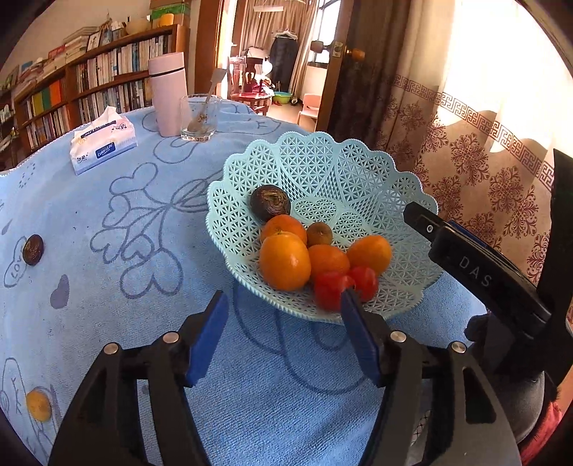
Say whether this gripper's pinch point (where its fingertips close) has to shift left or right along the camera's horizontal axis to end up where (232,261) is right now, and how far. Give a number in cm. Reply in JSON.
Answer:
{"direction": "left", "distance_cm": 3.3}

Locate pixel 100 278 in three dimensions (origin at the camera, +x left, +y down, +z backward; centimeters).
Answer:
(16.6, 3.8, -14.5)

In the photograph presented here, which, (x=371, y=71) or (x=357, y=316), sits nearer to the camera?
(x=357, y=316)

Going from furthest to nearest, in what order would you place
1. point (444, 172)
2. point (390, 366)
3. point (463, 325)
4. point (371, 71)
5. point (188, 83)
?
1. point (188, 83)
2. point (371, 71)
3. point (444, 172)
4. point (463, 325)
5. point (390, 366)

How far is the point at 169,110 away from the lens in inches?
11.62

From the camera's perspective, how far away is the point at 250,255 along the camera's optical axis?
0.174 m

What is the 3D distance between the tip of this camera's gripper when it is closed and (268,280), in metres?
0.019

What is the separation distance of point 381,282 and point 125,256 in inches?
9.13

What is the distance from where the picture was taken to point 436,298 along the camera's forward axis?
0.561 feet

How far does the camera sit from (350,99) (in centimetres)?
85.0

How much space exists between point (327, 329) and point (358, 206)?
14.7 cm

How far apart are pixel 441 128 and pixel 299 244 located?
629mm

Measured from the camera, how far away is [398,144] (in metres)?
0.726

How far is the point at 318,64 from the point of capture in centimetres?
300.4

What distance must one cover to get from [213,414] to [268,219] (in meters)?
0.165

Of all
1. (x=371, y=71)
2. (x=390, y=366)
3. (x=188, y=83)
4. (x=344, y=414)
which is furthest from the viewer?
(x=188, y=83)

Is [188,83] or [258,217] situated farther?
[188,83]

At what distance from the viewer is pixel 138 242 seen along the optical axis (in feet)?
0.588

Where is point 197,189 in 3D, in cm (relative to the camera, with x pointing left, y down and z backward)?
(10.2, -5.5, -24.3)

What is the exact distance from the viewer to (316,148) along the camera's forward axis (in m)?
0.245

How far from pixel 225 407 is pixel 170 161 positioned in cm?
30.1

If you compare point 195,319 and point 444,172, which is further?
point 444,172

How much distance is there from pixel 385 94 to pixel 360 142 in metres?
0.807

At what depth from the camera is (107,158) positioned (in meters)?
0.262

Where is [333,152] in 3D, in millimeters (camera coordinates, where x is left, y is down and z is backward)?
(-59, -100, -246)

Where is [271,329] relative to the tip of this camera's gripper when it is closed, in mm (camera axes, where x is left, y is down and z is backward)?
(9, 33, -19)

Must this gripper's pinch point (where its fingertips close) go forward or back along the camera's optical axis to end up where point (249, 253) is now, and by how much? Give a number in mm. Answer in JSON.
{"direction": "forward", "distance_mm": 45}
